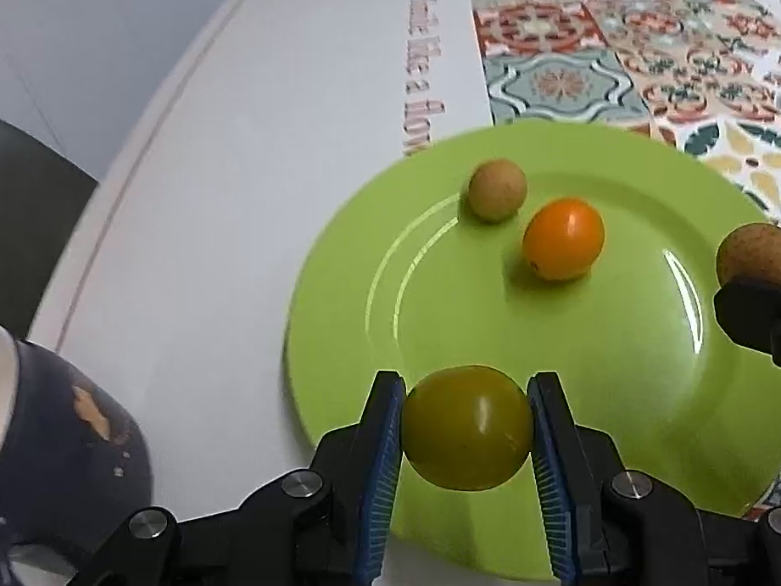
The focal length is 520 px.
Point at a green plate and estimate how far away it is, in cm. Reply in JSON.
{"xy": [438, 324], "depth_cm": 21.8}
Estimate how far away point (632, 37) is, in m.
0.373
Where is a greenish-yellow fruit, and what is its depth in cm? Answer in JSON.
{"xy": [468, 430], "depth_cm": 10.2}
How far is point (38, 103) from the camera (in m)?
0.690
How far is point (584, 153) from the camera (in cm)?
25.9
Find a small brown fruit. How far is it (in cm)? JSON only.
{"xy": [498, 190], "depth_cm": 23.3}
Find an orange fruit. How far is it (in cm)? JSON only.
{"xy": [563, 239], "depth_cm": 20.8}
